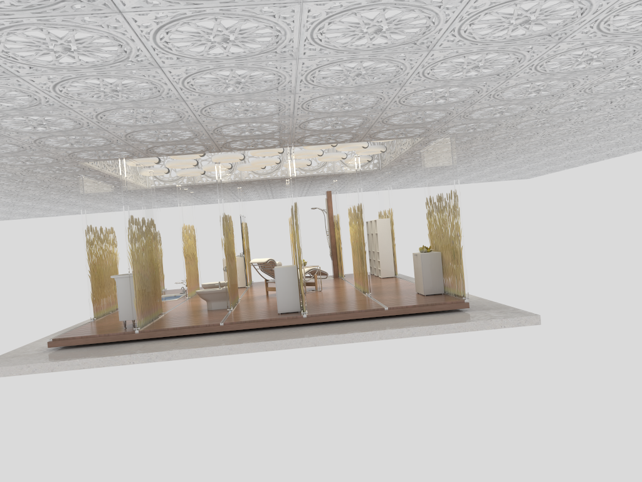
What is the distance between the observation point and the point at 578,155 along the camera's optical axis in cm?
1544

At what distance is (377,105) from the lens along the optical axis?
7179 millimetres

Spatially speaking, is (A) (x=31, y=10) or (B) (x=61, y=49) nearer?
(A) (x=31, y=10)

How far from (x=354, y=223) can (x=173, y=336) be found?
430 centimetres

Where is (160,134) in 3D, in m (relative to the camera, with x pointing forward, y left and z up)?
(7.91, 2.29, 1.51)

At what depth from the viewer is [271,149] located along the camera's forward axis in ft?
37.5

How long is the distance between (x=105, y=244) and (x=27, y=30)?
294 inches

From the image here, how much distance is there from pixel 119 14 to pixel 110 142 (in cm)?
462

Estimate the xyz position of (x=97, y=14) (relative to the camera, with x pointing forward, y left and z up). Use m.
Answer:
(3.78, 1.52, 1.54)

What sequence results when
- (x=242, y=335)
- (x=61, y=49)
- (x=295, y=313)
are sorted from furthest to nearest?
(x=295, y=313), (x=242, y=335), (x=61, y=49)

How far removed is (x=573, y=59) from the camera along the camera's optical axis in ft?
19.3

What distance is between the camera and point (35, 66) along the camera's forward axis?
468 cm

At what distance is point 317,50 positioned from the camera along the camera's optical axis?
488cm

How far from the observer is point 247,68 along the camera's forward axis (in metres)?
5.25

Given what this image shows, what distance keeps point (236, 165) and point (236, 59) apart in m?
9.85

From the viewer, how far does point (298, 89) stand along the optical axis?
6101 millimetres

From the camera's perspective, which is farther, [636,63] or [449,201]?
[449,201]

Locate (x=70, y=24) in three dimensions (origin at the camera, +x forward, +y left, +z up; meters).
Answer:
(3.89, 1.75, 1.52)

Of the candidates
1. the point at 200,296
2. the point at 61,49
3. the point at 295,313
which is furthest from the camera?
the point at 200,296

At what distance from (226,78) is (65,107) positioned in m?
1.91

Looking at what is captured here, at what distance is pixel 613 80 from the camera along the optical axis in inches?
271

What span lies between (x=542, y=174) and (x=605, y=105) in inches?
510
